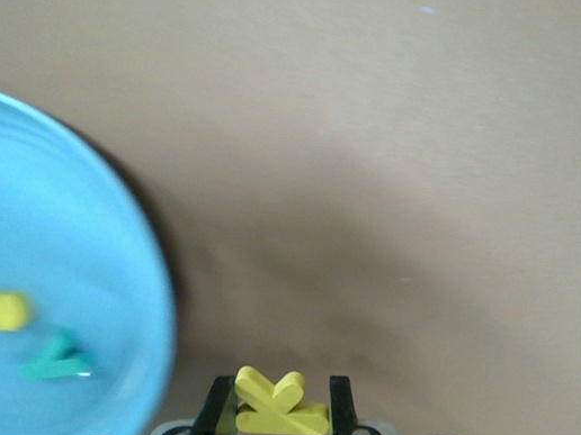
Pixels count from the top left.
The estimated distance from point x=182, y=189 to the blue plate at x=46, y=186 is 6.4 cm.
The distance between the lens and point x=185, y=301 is 21.6 cm.
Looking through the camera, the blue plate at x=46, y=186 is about 20.8 cm away.
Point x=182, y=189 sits 20.7 cm from the camera.
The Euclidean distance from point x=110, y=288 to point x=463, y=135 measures 17.9 cm.
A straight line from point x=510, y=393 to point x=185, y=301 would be 16.6 cm long.
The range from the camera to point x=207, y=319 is 21.6 cm.
